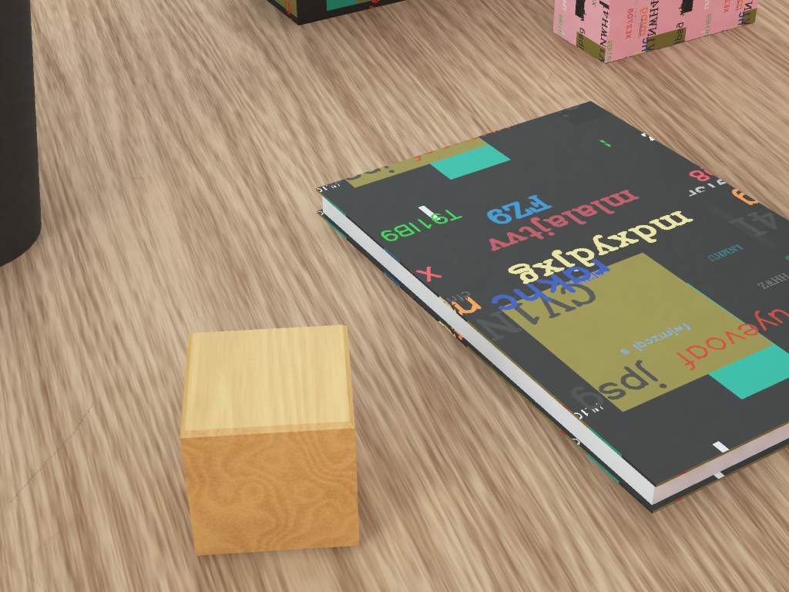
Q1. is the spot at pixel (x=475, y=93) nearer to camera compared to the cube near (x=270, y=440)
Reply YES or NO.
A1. NO

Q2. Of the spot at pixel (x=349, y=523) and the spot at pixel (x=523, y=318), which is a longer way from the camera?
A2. spot at pixel (x=523, y=318)

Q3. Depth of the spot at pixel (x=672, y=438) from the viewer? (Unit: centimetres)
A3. 39.0

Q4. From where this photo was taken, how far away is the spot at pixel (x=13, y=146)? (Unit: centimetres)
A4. 46.7

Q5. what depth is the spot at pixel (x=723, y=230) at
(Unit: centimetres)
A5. 48.1

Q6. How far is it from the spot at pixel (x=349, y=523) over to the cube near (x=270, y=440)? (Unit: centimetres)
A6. 3.6

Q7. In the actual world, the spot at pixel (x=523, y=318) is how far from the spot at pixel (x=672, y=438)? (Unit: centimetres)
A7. 7.1

